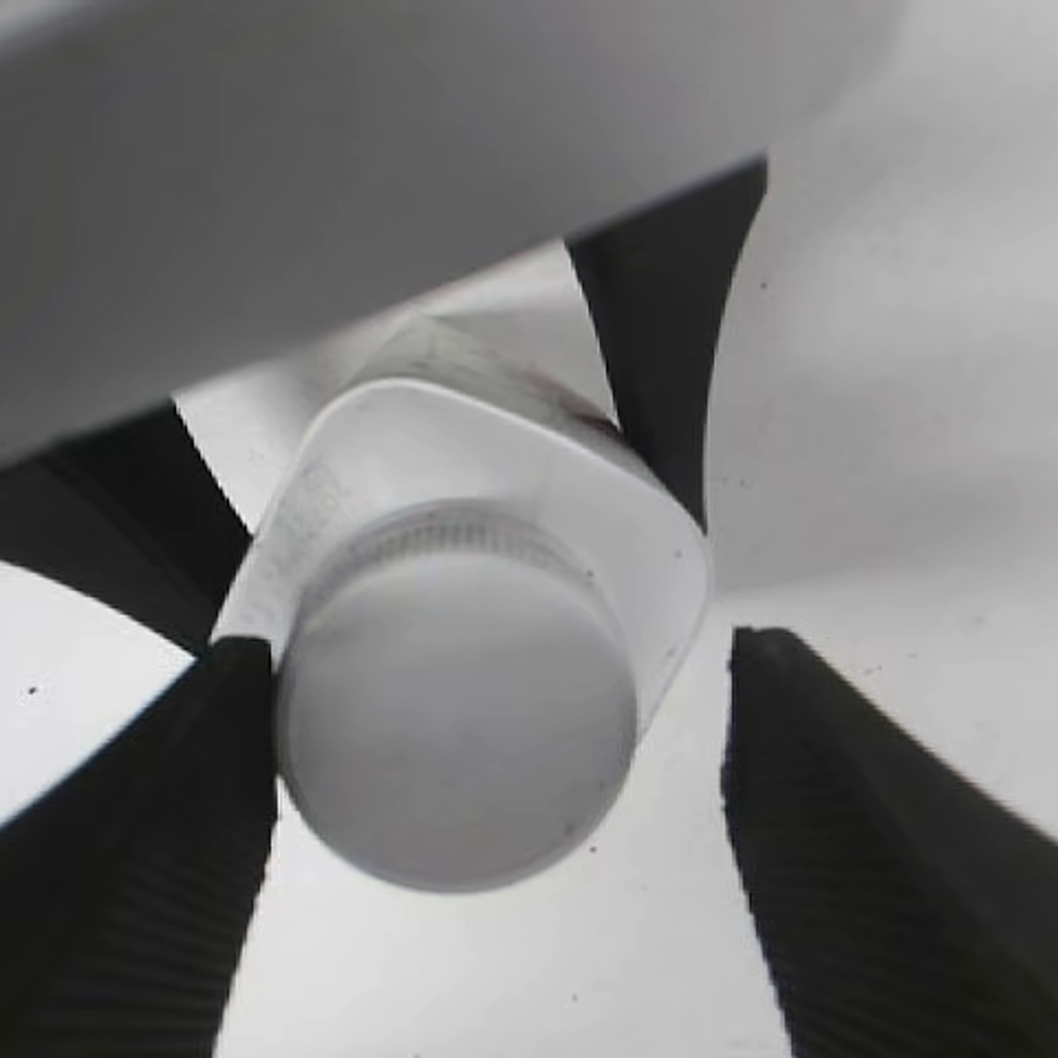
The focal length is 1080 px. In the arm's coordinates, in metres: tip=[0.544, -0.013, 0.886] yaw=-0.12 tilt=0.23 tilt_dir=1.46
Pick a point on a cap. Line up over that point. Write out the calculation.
Cap: pixel (457, 695)
Spot straight below the gripper: (506, 716)
Error right in the image ~ -0.006 m
Error up in the image ~ 0.005 m
Image right, in the arm's axes = (cos(yaw), sin(yaw)) = (cos(-0.12), sin(-0.12)) = (0.993, -0.120)
Image up, in the arm's axes = (-sin(yaw), cos(yaw)) = (0.120, 0.993)
Move = error right * image right + error up * image up = -0.006 * (0.993, -0.120) + 0.005 * (0.120, 0.993) = (-0.005, 0.006) m
Goal = tip + move = (0.544, -0.013) + (-0.005, 0.006) = (0.539, -0.007) m
Length of the move = sqrt((-0.005)**2 + 0.006**2) = 0.008 m
Lined up before moving (within 0.02 m)? 0.008 < 0.02, so yes
